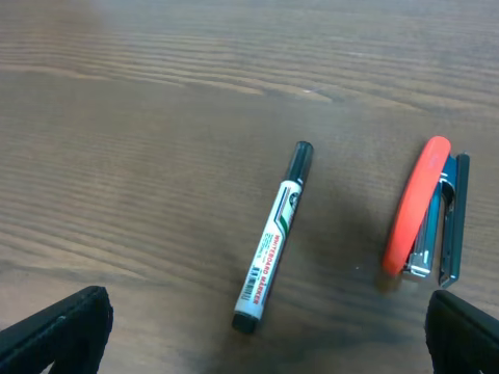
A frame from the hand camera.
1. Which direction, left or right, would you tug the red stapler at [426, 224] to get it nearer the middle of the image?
left
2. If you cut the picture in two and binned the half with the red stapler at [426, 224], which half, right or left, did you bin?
right
